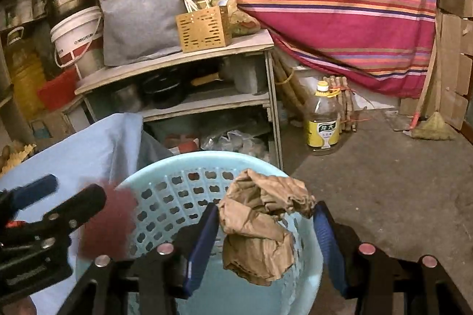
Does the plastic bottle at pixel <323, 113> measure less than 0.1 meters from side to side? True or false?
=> false
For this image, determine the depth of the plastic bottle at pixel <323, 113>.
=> 0.944 meters
